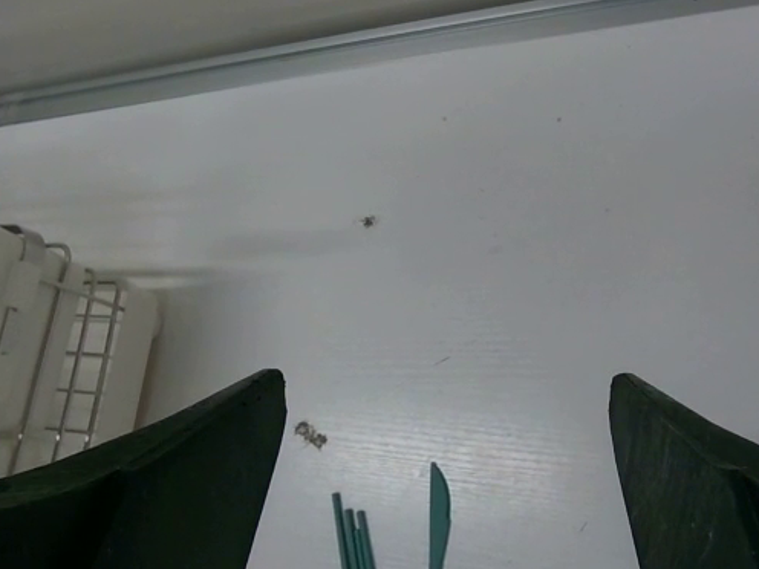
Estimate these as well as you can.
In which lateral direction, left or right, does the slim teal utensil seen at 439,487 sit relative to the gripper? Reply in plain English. Aligning the TCP with the slim teal utensil seen at 439,487 requires a shift to the left.
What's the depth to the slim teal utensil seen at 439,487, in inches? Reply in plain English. The distance between the lens and the slim teal utensil seen at 439,487 is 15.6 inches.
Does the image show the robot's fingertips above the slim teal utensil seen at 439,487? Yes.
